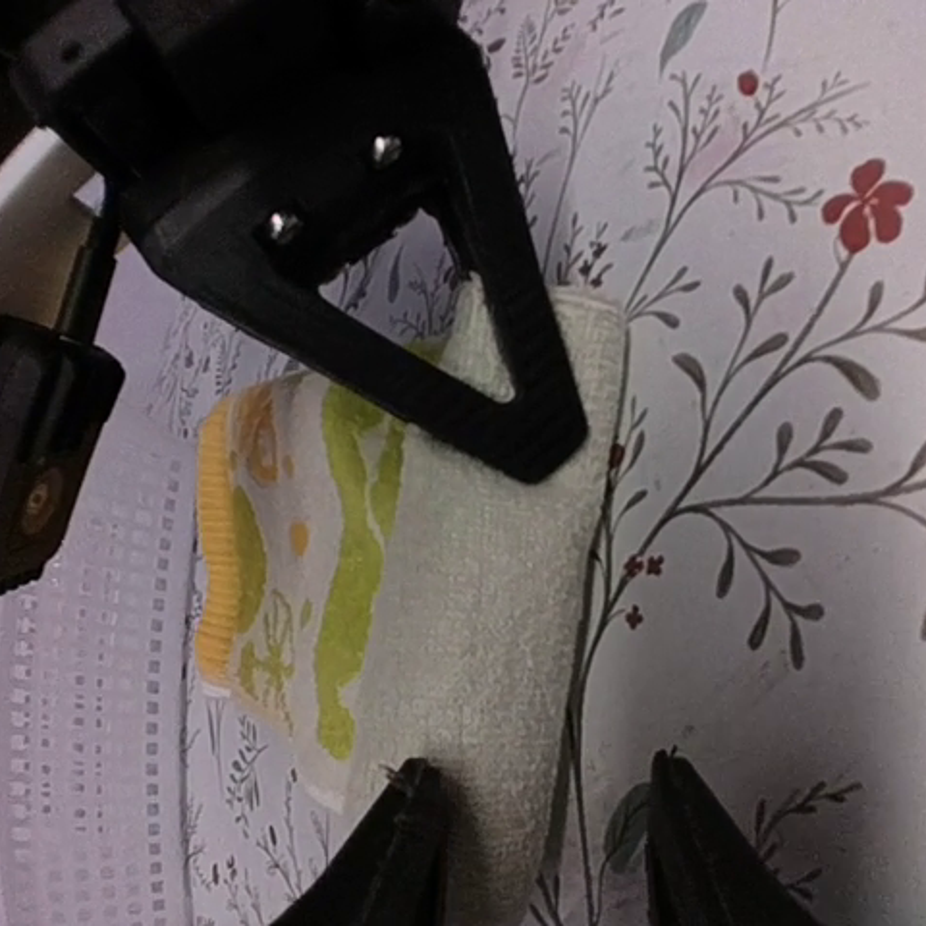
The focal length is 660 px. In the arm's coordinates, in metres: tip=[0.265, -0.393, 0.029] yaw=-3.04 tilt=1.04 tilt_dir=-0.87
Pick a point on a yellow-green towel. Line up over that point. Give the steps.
Yellow-green towel: at (494, 637)
Going straight down, the gripper lands at: (637, 770)
Error right in the picture ≈ -0.013 m
Error up in the picture ≈ 0.024 m
Picture right, in the arm's axes = (cos(yaw), sin(yaw)) = (cos(-3.04), sin(-3.04)) = (-0.995, -0.101)
Picture up, in the arm's axes = (-sin(yaw), cos(yaw)) = (0.101, -0.995)
Move = error right · picture right + error up · picture up = -0.013 · (-0.995, -0.101) + 0.024 · (0.101, -0.995) = (0.015, -0.023) m
Target = tip + move = (0.265, -0.393) + (0.015, -0.023) = (0.280, -0.416) m
Distance to move = √(0.015² + (-0.023)²) = 0.027 m
Already lined up (within 0.02 m)? 0.027 ≥ 0.02, so no
